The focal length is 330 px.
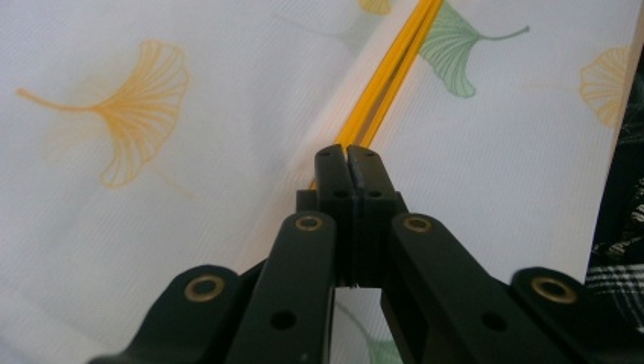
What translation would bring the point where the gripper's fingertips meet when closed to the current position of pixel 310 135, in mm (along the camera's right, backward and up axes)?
(-14, -14, 24)

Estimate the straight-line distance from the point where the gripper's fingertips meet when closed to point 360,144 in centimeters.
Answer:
2.7

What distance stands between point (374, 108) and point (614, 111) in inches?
4.54

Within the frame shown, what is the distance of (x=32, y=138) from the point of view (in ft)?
0.366

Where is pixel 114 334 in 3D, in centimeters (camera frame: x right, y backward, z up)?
(-6.2, -9.8, -4.6)

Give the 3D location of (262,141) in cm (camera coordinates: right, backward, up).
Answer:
(-2.2, -12.3, 1.5)

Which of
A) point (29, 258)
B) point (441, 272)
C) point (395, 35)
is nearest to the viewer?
point (441, 272)

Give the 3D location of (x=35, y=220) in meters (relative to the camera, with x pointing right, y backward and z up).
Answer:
(-0.091, -0.104, -0.013)

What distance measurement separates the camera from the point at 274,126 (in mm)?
126

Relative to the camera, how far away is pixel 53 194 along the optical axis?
0.107 m

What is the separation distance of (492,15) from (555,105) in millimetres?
52

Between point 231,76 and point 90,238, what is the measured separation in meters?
0.076

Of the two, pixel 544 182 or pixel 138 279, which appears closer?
pixel 138 279

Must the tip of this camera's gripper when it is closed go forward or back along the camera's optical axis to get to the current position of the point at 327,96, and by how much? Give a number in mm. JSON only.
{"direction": "forward", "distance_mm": 20}

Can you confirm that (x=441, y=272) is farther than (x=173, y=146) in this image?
No

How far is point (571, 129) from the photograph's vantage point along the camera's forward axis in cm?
14.6

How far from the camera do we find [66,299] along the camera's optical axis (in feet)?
0.325

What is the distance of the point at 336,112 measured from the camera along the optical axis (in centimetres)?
13.1

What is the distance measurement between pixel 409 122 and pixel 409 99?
1.1cm

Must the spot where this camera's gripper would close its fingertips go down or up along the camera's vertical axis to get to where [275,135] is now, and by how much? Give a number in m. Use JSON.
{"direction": "up", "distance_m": 0.024}

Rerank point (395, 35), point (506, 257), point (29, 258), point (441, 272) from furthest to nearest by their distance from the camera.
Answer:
point (395, 35)
point (506, 257)
point (29, 258)
point (441, 272)

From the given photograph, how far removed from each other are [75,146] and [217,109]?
0.163ft

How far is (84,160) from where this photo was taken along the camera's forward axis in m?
0.112

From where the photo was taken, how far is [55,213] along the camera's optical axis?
10.6 cm

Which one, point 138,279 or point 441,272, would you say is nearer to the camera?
point 441,272

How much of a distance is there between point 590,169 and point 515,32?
0.072m

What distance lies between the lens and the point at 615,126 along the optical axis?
14.9 centimetres
